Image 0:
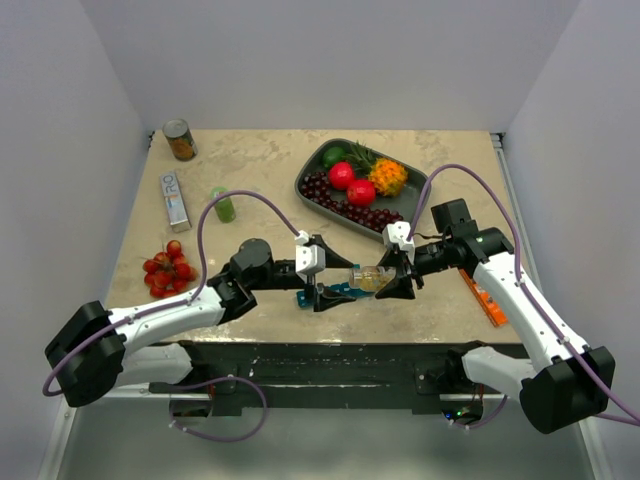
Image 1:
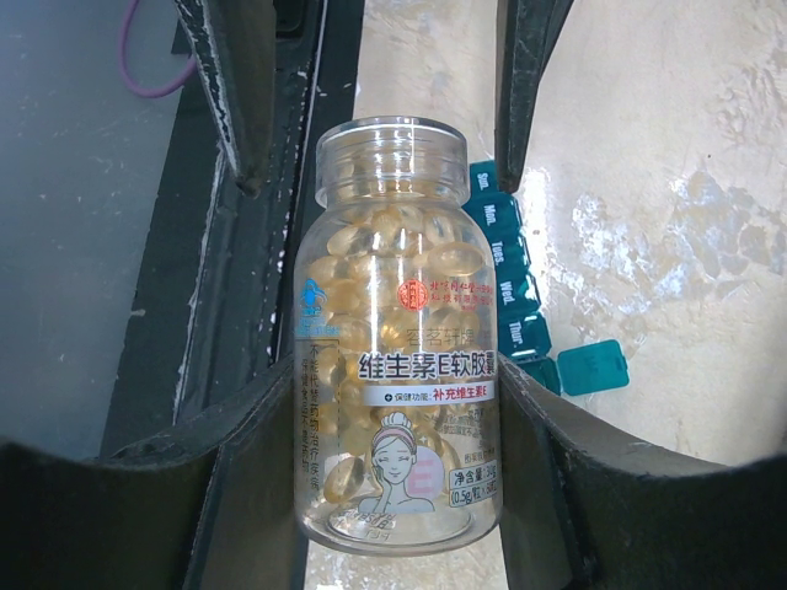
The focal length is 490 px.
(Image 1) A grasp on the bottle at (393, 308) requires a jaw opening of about 4.6 centimeters.
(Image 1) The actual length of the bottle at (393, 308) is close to 9.4 centimeters.
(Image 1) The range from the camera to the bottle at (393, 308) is 10.1 centimeters.
